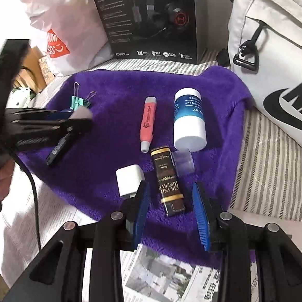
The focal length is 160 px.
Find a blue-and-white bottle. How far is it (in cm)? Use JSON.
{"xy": [190, 119], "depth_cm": 16.9}
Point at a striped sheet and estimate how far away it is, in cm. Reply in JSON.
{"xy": [271, 163], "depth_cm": 17.1}
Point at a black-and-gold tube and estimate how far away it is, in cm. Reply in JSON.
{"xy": [168, 179], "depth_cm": 16.4}
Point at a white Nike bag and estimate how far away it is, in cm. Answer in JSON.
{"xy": [297, 72], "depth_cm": 11.9}
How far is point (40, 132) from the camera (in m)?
0.11
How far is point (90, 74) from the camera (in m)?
0.26
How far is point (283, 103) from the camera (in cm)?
15.3
